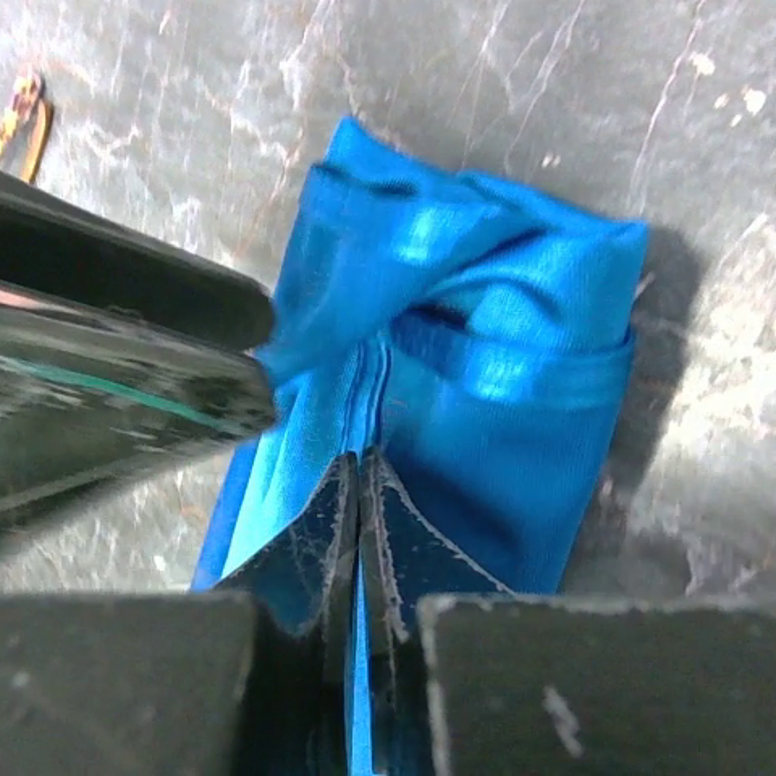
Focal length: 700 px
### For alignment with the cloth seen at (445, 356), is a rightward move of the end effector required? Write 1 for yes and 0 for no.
1

